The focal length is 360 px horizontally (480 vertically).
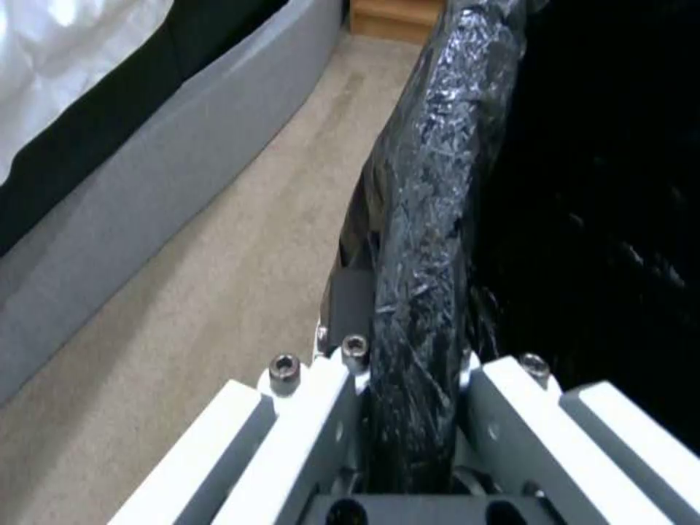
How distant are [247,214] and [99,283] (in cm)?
27.6

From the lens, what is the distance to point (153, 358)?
571 millimetres

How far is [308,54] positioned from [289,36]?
0.098 m

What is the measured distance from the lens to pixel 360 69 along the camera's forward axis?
1.058 metres

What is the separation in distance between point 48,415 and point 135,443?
14.4cm

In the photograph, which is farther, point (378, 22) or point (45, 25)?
point (378, 22)

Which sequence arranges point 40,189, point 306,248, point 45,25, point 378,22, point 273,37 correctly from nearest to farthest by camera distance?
1. point 45,25
2. point 40,189
3. point 306,248
4. point 273,37
5. point 378,22

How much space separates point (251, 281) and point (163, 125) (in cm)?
25.4

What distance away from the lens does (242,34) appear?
760 mm

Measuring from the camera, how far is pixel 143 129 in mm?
596

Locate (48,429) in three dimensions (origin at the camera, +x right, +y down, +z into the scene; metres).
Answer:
(-0.437, 0.183, 0.510)

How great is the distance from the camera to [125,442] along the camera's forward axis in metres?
0.502

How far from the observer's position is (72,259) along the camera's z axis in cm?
54.7

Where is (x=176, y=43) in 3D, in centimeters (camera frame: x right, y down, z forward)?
(-30.6, -28.6, 62.1)

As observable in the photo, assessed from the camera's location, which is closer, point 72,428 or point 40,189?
point 40,189

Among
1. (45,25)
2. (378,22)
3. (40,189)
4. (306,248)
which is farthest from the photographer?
(378,22)

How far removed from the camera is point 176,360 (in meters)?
0.570

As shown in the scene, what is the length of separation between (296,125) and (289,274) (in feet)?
1.238

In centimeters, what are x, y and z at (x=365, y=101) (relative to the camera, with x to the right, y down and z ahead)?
(4.0, -32.4, 97.0)

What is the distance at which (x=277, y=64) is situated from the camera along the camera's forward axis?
82.7 cm

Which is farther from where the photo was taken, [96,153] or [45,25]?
[96,153]

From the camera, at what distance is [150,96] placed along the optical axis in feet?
1.954

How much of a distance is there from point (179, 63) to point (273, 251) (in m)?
0.304
